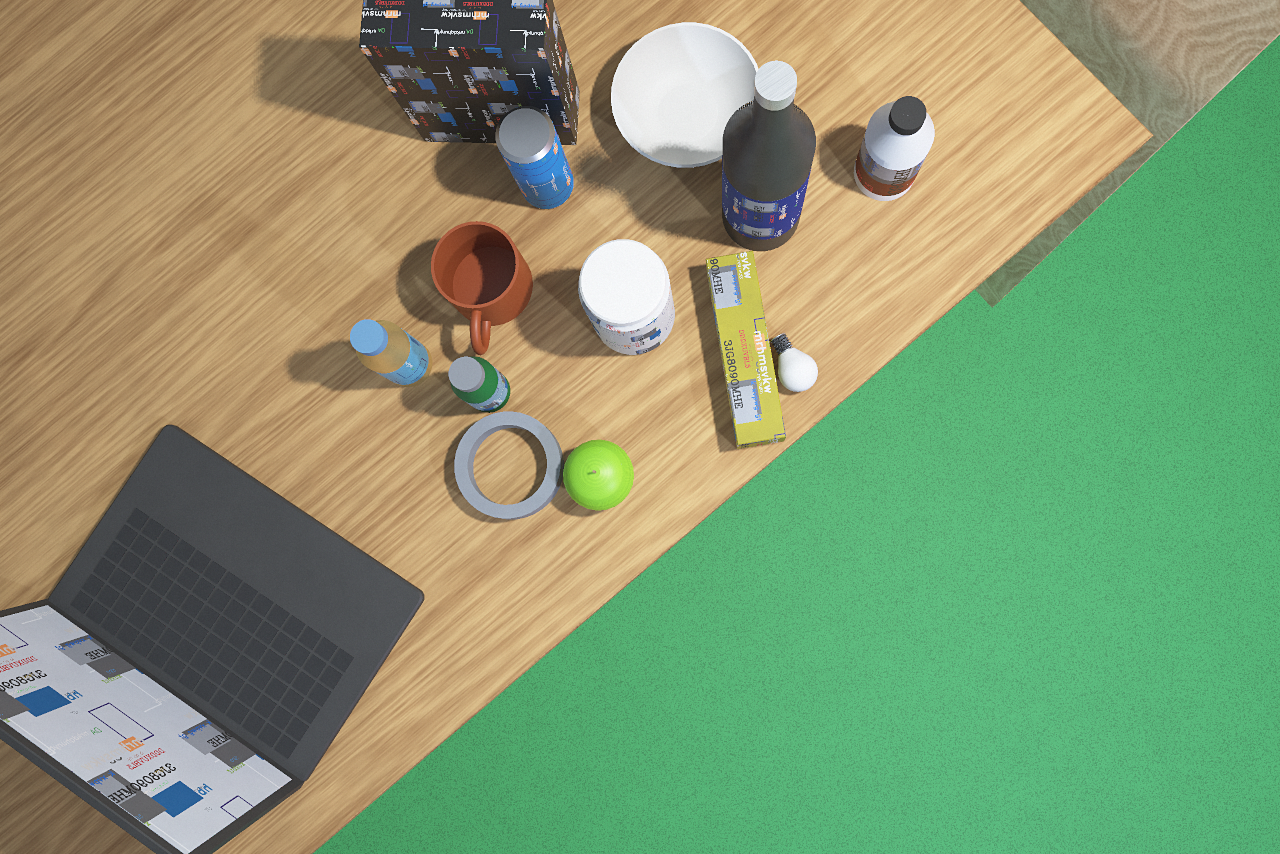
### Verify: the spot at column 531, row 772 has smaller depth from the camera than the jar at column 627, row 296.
No

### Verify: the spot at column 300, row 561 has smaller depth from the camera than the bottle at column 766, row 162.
No

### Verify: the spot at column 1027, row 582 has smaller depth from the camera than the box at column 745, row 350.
No

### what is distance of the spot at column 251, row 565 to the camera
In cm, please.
That's 106.9 cm.

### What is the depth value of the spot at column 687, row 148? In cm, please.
Approximately 109.7 cm.

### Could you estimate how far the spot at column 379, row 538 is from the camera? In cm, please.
Roughly 107.6 cm.

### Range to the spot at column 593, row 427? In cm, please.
107.4 cm or so.

